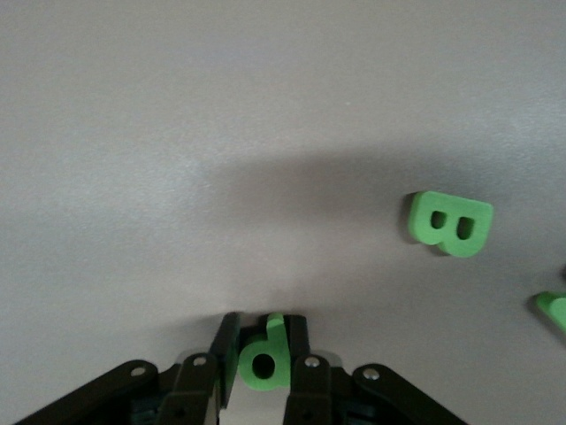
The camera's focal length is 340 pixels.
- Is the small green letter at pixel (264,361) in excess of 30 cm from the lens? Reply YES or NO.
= NO
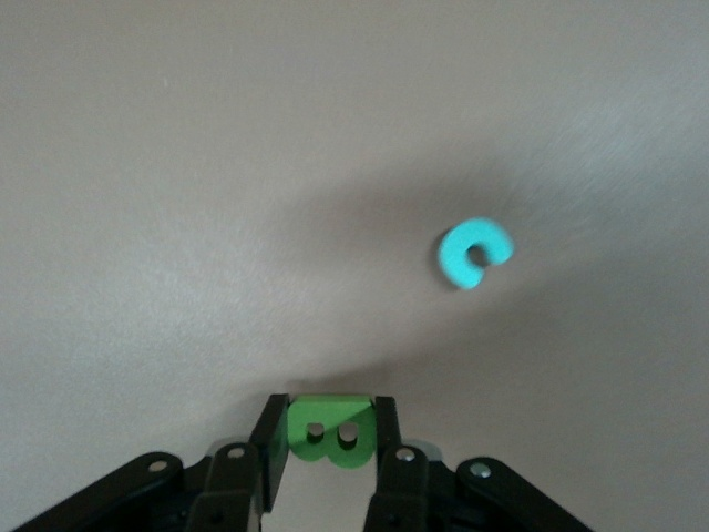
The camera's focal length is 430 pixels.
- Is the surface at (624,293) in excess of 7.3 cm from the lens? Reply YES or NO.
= YES
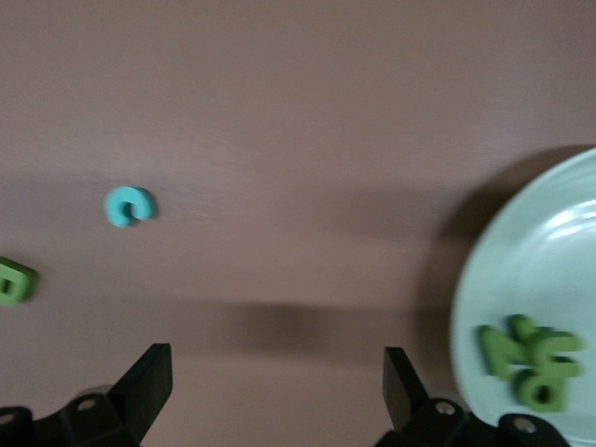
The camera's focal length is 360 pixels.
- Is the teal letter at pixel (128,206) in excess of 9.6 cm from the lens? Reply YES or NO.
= YES
